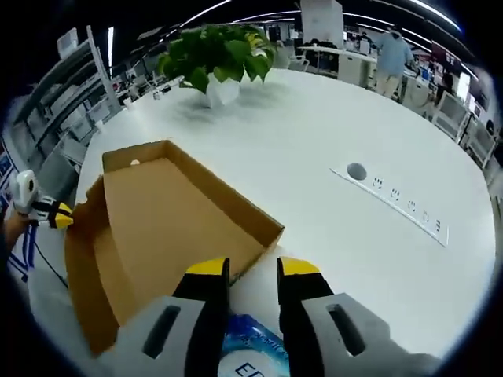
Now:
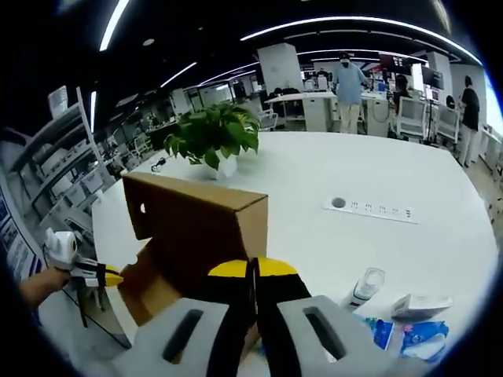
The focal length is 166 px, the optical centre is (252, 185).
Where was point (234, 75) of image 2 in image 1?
[271, 18]
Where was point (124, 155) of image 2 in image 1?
[141, 85]
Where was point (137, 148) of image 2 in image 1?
[156, 78]
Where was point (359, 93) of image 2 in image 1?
[402, 68]
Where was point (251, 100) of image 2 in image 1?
[285, 46]
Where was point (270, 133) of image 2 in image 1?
[293, 72]
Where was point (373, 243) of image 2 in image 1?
[387, 254]
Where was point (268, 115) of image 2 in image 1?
[299, 61]
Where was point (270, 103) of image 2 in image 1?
[304, 50]
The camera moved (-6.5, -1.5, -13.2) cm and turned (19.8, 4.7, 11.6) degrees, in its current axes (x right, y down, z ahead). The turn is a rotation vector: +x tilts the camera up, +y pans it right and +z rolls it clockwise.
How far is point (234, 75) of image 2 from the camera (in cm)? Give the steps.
In image 1: (271, 18)
Lens distortion: too large to triangulate
Estimated depth ≈ 500.1 cm
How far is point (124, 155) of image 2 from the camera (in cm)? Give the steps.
In image 1: (141, 85)
Lens distortion: too large to triangulate
Estimated depth ≈ 414.2 cm
